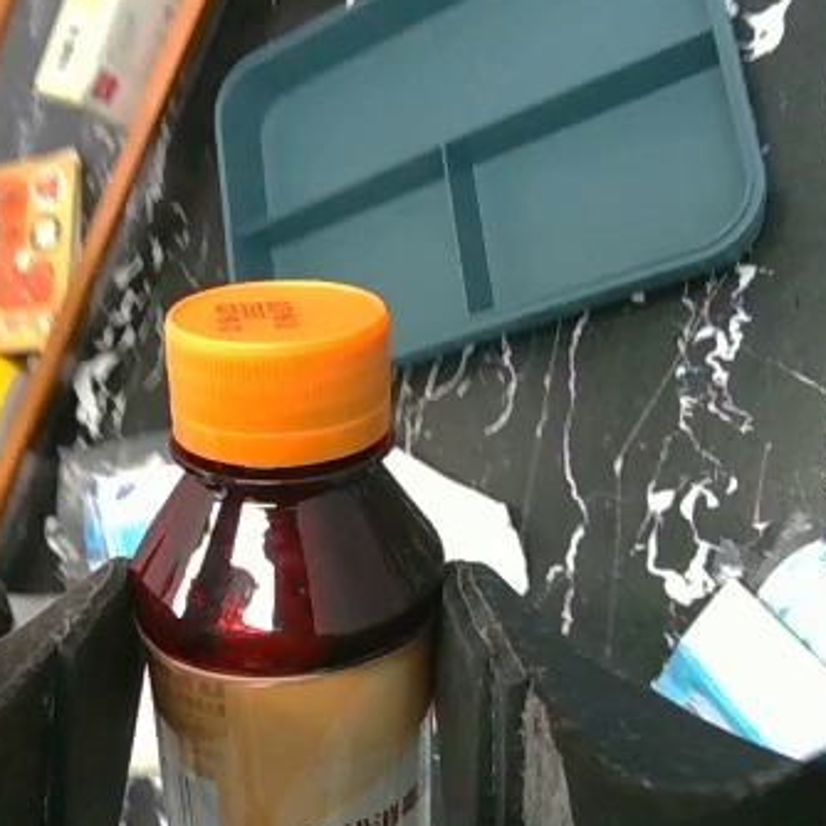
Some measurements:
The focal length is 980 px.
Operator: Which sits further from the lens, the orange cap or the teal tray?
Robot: The teal tray.
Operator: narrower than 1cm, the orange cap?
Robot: No.
